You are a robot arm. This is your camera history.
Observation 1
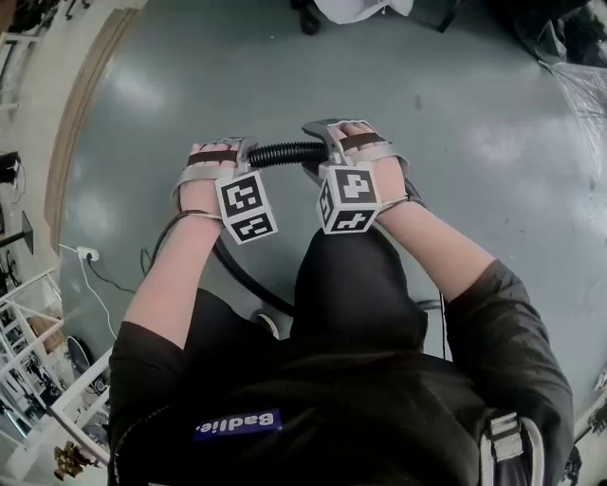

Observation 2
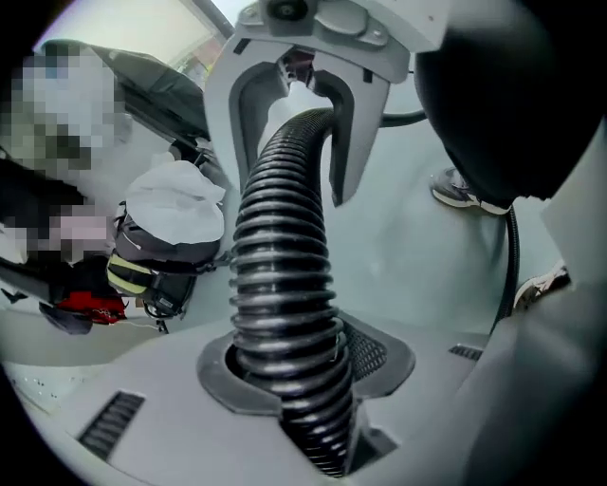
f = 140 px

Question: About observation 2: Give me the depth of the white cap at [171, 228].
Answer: 0.327 metres

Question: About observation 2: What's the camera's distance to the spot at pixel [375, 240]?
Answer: 0.369 metres

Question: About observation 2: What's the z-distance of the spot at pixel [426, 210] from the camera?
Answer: 0.326 metres

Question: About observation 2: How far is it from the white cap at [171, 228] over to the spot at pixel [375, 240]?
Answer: 0.580 metres

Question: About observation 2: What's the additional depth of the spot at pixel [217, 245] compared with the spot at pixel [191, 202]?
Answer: 0.100 metres

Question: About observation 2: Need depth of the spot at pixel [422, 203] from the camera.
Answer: 0.333 metres

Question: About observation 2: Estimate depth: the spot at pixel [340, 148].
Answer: 0.081 metres

